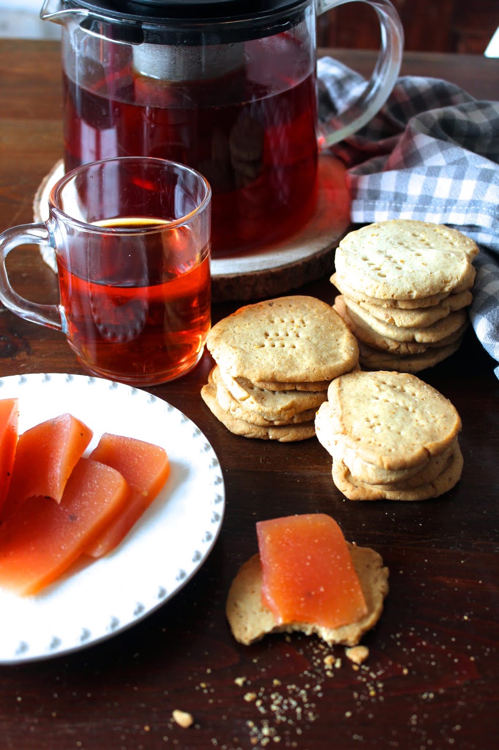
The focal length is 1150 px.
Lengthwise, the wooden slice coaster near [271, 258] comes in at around 0.167 metres.
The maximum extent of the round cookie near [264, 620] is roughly 0.068 metres.
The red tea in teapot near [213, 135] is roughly 0.139 metres across.
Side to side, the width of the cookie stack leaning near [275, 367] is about 0.077 metres.
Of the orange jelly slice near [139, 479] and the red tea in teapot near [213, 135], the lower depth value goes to the orange jelly slice.
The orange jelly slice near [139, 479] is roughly 0.034 metres across.
